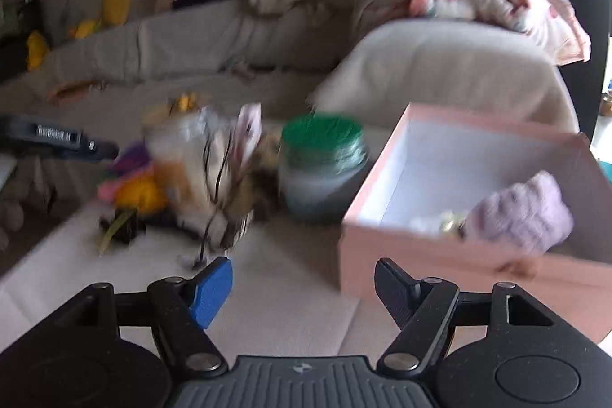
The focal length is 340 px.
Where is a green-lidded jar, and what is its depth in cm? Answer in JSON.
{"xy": [323, 153], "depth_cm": 24.5}
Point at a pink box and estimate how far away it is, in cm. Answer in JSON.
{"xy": [443, 159], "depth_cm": 34.1}
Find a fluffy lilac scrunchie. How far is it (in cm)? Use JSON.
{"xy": [528, 216], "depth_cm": 18.5}
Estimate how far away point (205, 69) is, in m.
1.18
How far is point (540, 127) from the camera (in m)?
0.27
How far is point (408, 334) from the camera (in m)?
0.07
